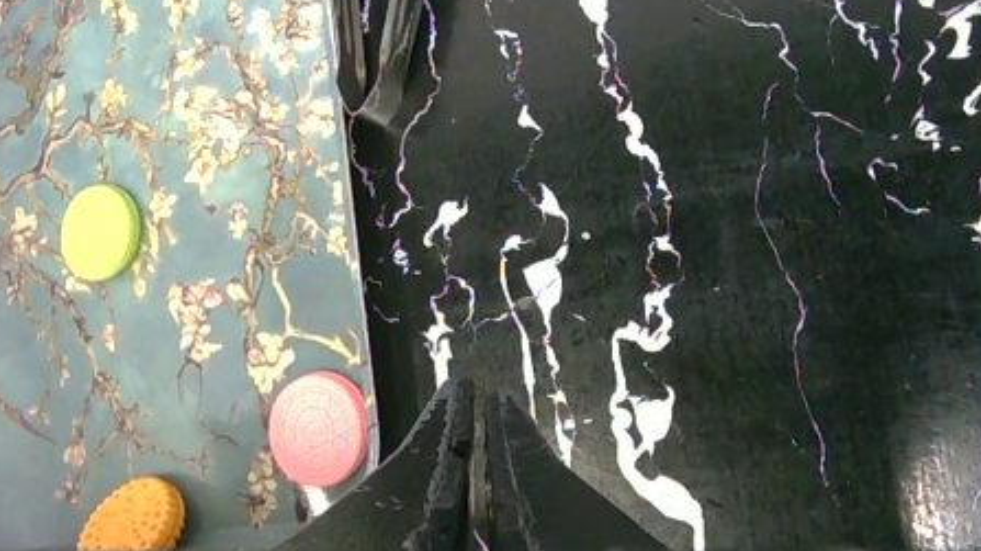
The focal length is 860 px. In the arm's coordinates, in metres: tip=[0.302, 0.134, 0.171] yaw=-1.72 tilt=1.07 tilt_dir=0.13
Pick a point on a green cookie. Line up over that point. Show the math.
Green cookie: at (102, 231)
Spot straight below the gripper: (690, 409)
Error right in the picture ≈ -0.259 m
Error up in the picture ≈ 0.082 m
Picture right, in the arm's axes = (cos(yaw), sin(yaw)) = (cos(-1.72), sin(-1.72)) = (-0.149, -0.989)
Picture up, in the arm's axes = (-sin(yaw), cos(yaw)) = (0.989, -0.149)
Move = error right × picture right + error up × picture up = -0.259 × (-0.149, -0.989) + 0.082 × (0.989, -0.149) = (0.120, 0.244) m
Target = tip + move = (0.302, 0.134) + (0.120, 0.244) = (0.422, 0.378) m
Length of the move = √(0.120² + 0.244²) = 0.272 m
Lined up before the move (within 0.02 m)? 0.272 ≥ 0.02, so no
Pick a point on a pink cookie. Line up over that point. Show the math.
Pink cookie: at (319, 429)
Spot straight below the gripper: (690, 409)
Error right in the picture ≈ -0.142 m
Error up in the picture ≈ -0.006 m
Picture right, in the arm's axes = (cos(yaw), sin(yaw)) = (cos(-1.72), sin(-1.72)) = (-0.149, -0.989)
Picture up, in the arm's axes = (-sin(yaw), cos(yaw)) = (0.989, -0.149)
Move = error right × picture right + error up × picture up = -0.142 × (-0.149, -0.989) + (-0.006) × (0.989, -0.149) = (0.015, 0.141) m
Target = tip + move = (0.302, 0.134) + (0.015, 0.141) = (0.317, 0.275) m
Length of the move = √(0.015² + 0.141²) = 0.142 m
Lined up before the move (within 0.02 m)? 0.142 ≥ 0.02, so no
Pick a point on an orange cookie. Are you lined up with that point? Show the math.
Orange cookie: at (132, 519)
Spot straight below the gripper: (690, 409)
Error right in the picture ≈ -0.227 m
Error up in the picture ≈ -0.044 m
Picture right, in the arm's axes = (cos(yaw), sin(yaw)) = (cos(-1.72), sin(-1.72)) = (-0.149, -0.989)
Picture up, in the arm's axes = (-sin(yaw), cos(yaw)) = (0.989, -0.149)
Move = error right × picture right + error up × picture up = -0.227 × (-0.149, -0.989) + (-0.044) × (0.989, -0.149) = (-0.010, 0.231) m
Target = tip + move = (0.302, 0.134) + (-0.010, 0.231) = (0.292, 0.365) m
Length of the move = √((-0.010)² + 0.231²) = 0.231 m
Lined up (within 0.02 m)? 0.231 ≥ 0.02, so no
